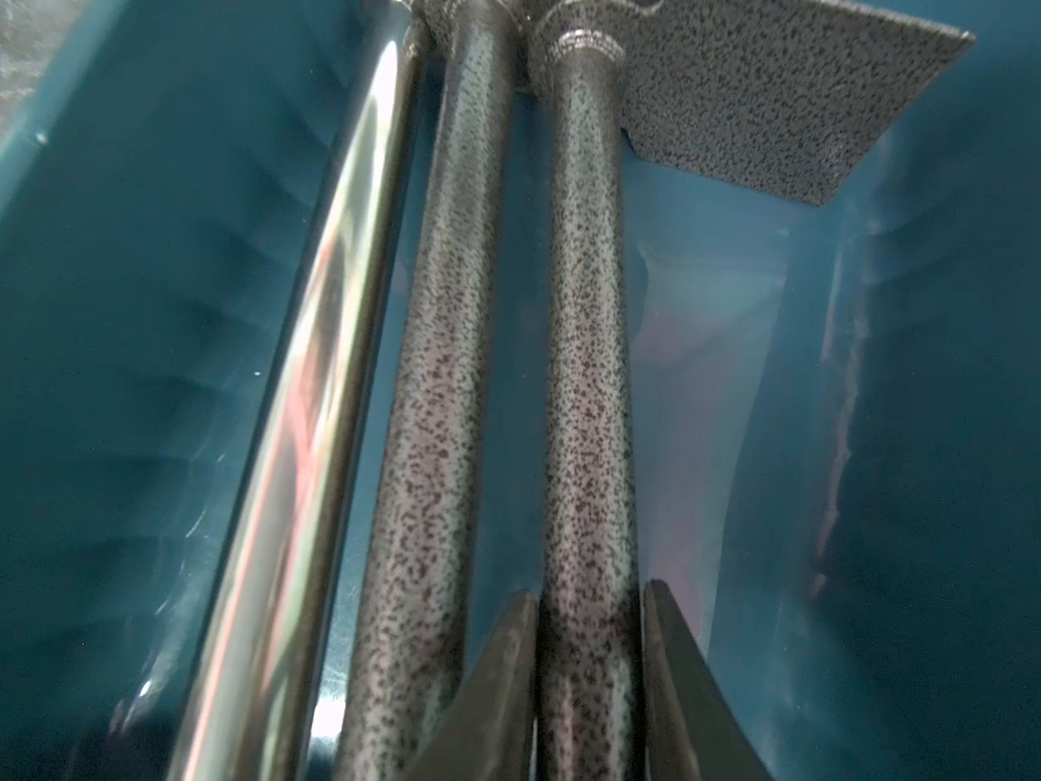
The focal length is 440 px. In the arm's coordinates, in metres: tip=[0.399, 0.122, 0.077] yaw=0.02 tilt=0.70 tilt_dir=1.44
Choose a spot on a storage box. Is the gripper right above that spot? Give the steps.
Storage box: pixel (951, 405)
Where the gripper would land: (589, 631)
Error right in the image ≈ 0.117 m
Error up in the image ≈ 0.053 m
Image right, in the arm's axes = (cos(yaw), sin(yaw)) = (cos(0.02), sin(0.02)) = (1.000, 0.020)
Image up, in the arm's axes = (-sin(yaw), cos(yaw)) = (-0.020, 1.000)
Move = error right × image right + error up × image up = 0.117 × (1.000, 0.020) + 0.053 × (-0.020, 1.000) = (0.116, 0.055) m
Target = tip + move = (0.399, 0.122) + (0.116, 0.055) = (0.515, 0.177) m
Length of the move = √(0.116² + 0.055²) = 0.128 m
Lined up (within 0.02 m)? 0.128 ≥ 0.02, so no
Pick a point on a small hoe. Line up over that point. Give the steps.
Small hoe: pixel (583, 338)
Where the gripper would land: (589, 631)
Error right in the image ≈ -0.002 m
Error up in the image ≈ 0.062 m
Image right, in the arm's axes = (cos(yaw), sin(yaw)) = (cos(0.02), sin(0.02)) = (1.000, 0.020)
Image up, in the arm's axes = (-sin(yaw), cos(yaw)) = (-0.020, 1.000)
Move = error right × image right + error up × image up = -0.002 × (1.000, 0.020) + 0.062 × (-0.020, 1.000) = (-0.003, 0.062) m
Target = tip + move = (0.399, 0.122) + (-0.003, 0.062) = (0.396, 0.184) m
Length of the move = √((-0.003)² + 0.062²) = 0.062 m
Lined up before moving (within 0.02 m)? 0.062 ≥ 0.02, so no
